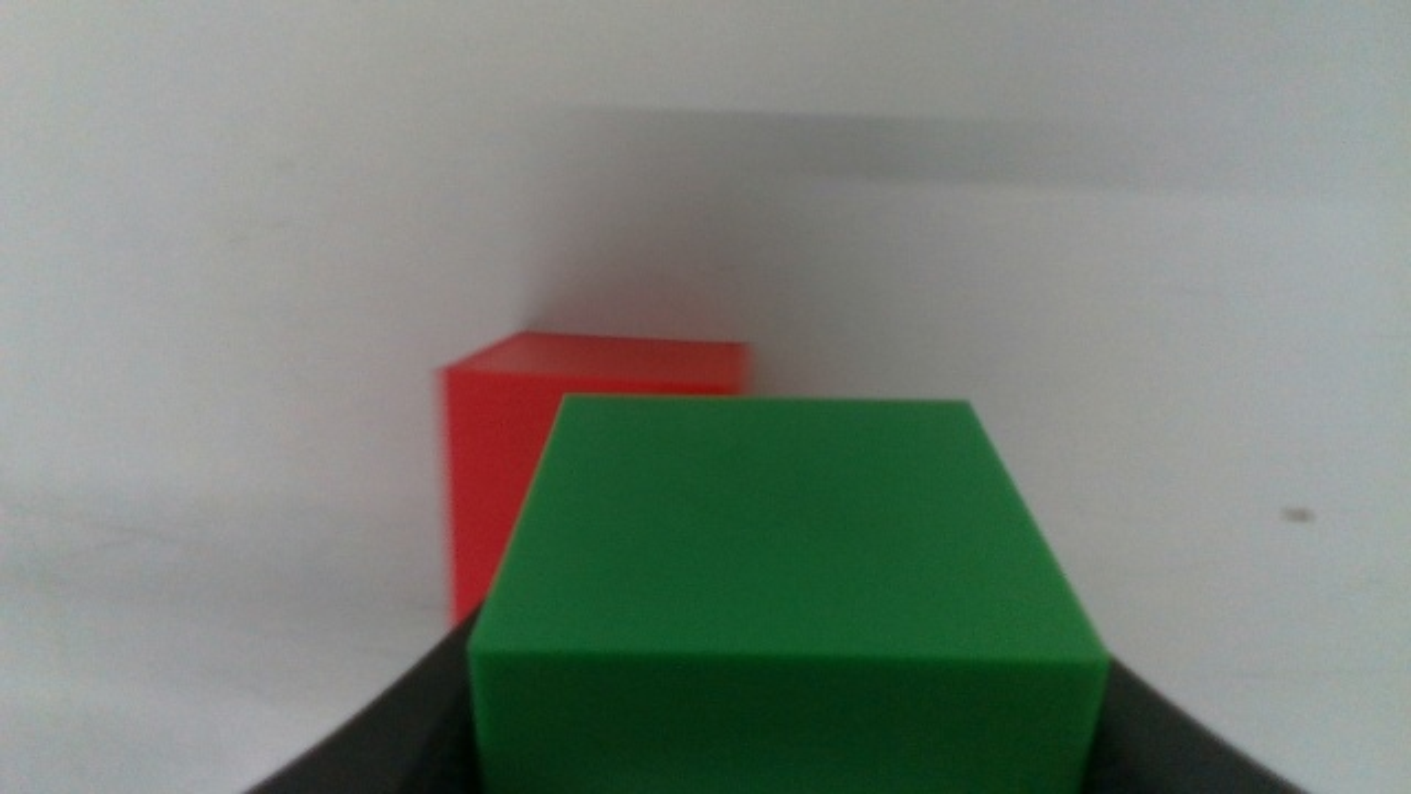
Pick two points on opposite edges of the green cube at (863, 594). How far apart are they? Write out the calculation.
Actual span ≈ 5.1 cm
Edges: (490, 594), (1072, 594)
Span in pixels = 1072 − 490 = 582 px
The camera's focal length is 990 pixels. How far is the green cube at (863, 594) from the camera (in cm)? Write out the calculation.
Depth = focal length × actual span / span in pixels = 990 × 5.1 / 582 = 8.7 cm
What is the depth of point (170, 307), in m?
0.214
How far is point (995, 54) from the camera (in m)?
0.194
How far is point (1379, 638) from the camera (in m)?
0.207
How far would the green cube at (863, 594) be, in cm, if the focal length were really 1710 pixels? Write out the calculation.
Depth = focal length × actual span / span in pixels = 1710 × 5.1 / 582 = 15.0 cm
